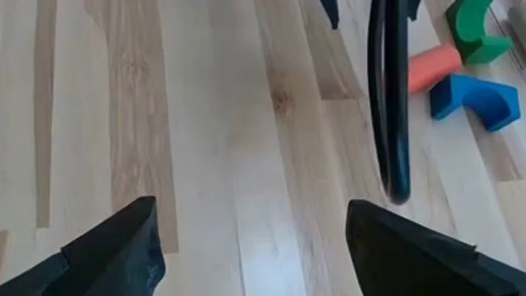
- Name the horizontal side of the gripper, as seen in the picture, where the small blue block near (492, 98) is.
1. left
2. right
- 2
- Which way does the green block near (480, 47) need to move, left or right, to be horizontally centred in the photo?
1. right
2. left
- 2
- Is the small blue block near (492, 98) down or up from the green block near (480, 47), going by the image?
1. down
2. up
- 1
